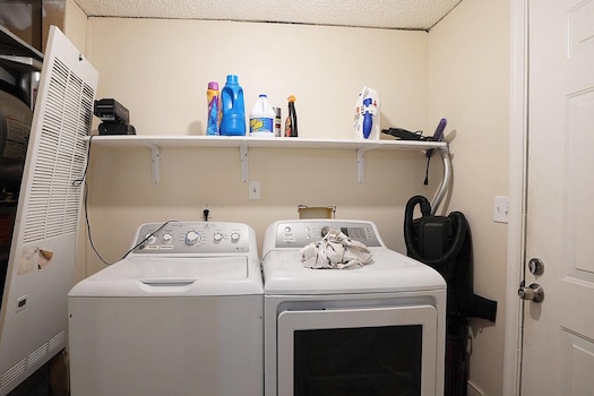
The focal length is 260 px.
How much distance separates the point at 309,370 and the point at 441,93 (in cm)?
177

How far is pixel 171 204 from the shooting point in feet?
5.52

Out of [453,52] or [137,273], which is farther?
[453,52]

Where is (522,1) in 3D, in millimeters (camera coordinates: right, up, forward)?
(976, 864, 1252)

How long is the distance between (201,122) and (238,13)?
28.4 inches

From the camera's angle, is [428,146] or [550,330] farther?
[428,146]

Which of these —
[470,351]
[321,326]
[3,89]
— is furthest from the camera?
[470,351]

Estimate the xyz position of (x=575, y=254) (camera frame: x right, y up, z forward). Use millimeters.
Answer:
(1036, -210, 1098)

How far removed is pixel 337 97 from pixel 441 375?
1.60 metres

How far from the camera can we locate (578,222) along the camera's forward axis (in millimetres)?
1083

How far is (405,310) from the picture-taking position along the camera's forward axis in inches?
42.6

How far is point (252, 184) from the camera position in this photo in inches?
69.2

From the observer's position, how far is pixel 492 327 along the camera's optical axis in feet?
4.65

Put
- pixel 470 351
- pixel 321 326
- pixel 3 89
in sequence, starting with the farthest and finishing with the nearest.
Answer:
pixel 470 351, pixel 3 89, pixel 321 326

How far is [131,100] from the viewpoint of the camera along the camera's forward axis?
64.2 inches

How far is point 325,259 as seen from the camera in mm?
1156

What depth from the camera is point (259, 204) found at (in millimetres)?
1772

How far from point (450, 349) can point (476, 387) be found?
0.25 metres

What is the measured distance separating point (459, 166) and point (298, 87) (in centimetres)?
111

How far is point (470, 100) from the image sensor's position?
1.56 m

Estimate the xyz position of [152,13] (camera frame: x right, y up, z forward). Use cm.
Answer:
(-93, 117, 159)

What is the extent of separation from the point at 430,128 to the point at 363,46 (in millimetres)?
722

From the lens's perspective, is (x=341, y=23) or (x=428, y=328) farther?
(x=341, y=23)
